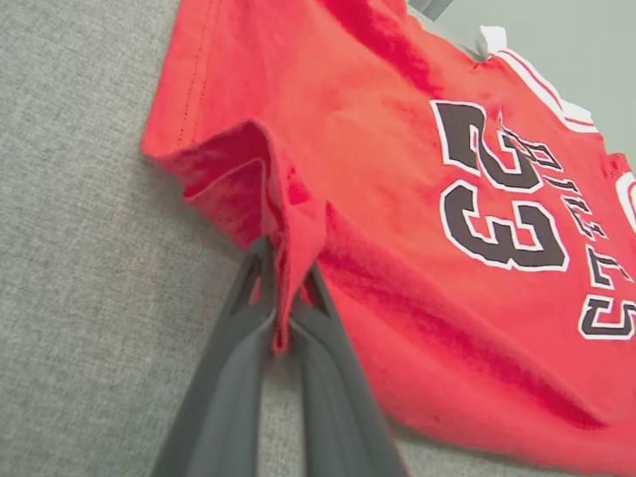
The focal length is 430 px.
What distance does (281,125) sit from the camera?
0.158 m

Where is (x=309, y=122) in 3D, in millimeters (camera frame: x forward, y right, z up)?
(173, -3, 48)

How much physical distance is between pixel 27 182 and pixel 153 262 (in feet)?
0.137

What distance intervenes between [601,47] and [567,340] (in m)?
0.734

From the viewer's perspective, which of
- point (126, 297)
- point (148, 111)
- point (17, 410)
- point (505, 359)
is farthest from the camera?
point (505, 359)

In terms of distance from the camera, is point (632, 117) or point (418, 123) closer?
point (418, 123)

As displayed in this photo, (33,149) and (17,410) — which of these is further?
(33,149)

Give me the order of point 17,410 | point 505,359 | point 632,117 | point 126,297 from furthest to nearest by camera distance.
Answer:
1. point 632,117
2. point 505,359
3. point 126,297
4. point 17,410

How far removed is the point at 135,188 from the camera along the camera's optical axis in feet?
0.412

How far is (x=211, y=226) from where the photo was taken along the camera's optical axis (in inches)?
5.31

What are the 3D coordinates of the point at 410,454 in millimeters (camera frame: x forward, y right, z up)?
(145, 31, -73)

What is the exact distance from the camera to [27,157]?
0.110 m

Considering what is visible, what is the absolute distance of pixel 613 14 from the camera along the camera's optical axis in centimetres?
68.6

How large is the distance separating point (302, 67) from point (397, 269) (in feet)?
0.318

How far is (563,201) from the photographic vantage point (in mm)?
262

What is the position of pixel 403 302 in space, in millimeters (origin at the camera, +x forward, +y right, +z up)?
(148, 29, -22)

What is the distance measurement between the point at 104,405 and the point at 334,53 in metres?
0.176

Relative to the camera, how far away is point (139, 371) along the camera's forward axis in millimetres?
108

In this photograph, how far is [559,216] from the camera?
245mm

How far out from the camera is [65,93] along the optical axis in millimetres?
125

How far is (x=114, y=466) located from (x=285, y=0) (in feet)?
0.647

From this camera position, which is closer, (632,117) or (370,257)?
(370,257)

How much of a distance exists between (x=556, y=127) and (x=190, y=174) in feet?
1.059
